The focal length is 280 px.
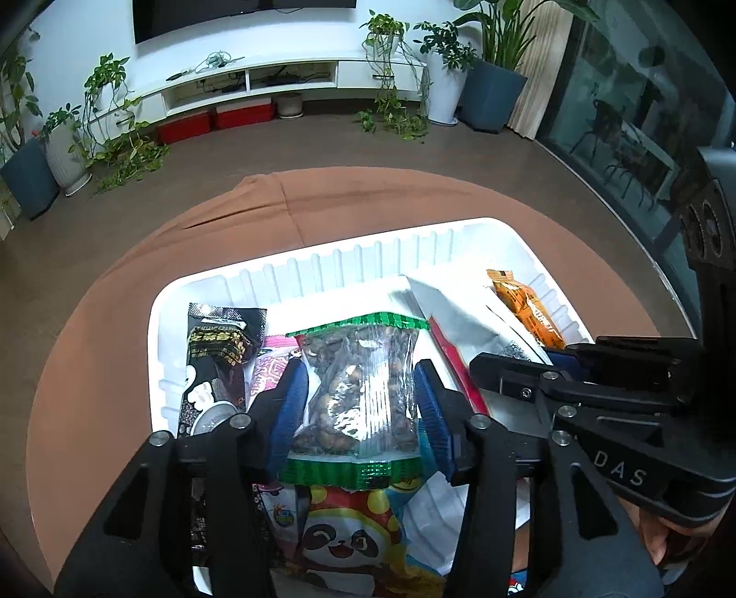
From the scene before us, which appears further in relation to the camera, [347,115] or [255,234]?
[347,115]

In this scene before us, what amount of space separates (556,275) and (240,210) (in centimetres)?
29.1

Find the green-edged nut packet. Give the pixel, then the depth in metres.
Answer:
(359, 380), 0.124 metres

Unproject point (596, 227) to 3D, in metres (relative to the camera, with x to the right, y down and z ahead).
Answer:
(1.588, -0.488, 1.372)

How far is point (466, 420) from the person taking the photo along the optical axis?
0.247 ft

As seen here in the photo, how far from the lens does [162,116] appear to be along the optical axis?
3.363ft

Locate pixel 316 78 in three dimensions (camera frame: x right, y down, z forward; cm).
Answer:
(-25.9, -132.4, 132.0)

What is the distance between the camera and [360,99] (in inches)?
63.86

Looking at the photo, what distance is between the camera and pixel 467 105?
176.9 centimetres

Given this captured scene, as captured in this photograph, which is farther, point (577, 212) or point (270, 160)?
point (577, 212)

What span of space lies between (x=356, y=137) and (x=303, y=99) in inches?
23.58

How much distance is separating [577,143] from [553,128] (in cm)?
31.3

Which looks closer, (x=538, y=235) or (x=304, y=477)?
(x=304, y=477)

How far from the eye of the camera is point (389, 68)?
124.1 centimetres

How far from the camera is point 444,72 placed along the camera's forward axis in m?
1.425

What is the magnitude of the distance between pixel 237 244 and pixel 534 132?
3032 millimetres

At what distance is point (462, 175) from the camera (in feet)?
4.313

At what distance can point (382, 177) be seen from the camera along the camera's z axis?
276 mm
